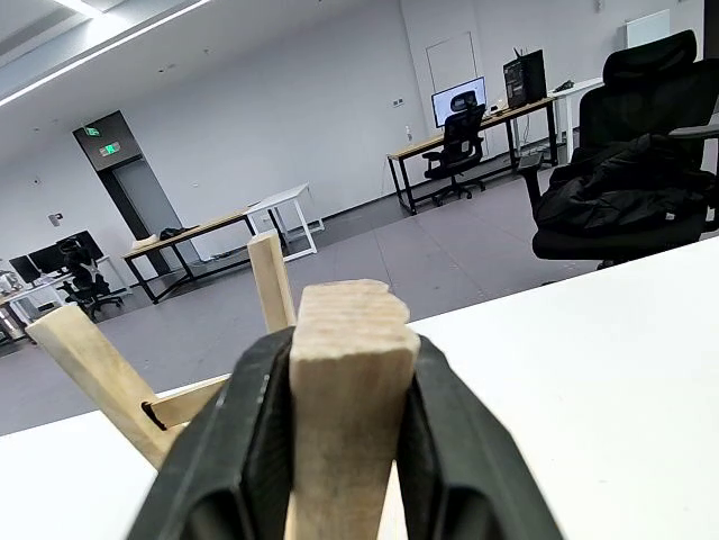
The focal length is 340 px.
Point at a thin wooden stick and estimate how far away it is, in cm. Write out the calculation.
Pixel: (353, 354)
Edges: (294, 410), (402, 410)
Size in pixels = 402 − 294 = 108 px
Physical size ≈ 2.2 cm
Distance from the camera = focal length × physical size / size in pixels = 340 × 2.2 / 108 = 6.9 cm
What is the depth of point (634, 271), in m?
0.421
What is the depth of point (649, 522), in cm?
20.5
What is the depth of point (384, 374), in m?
0.068
